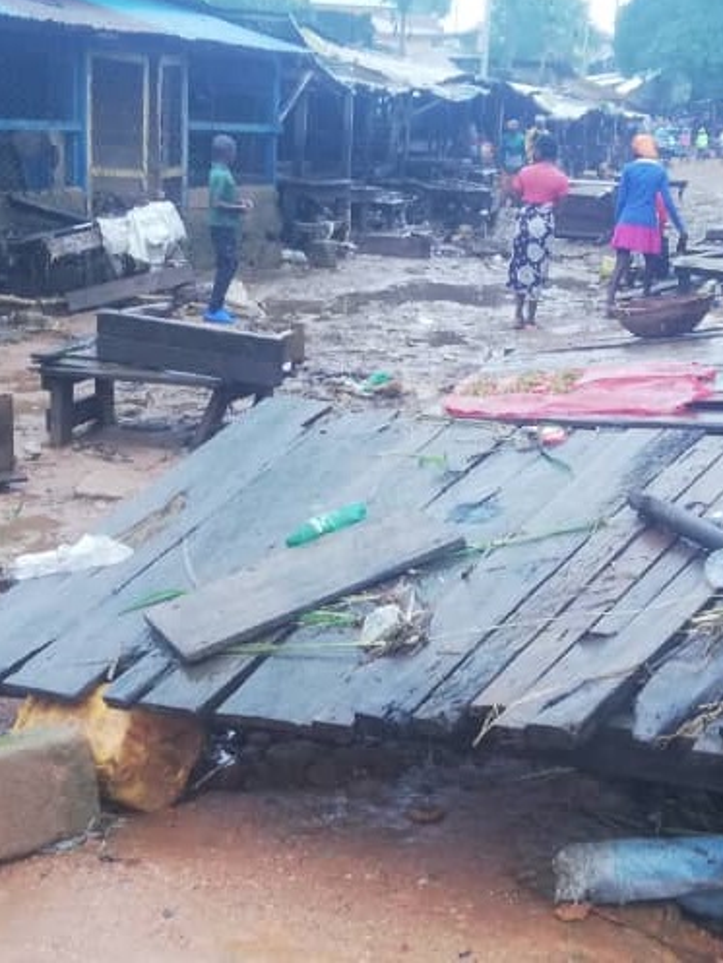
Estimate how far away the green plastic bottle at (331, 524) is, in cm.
461.7
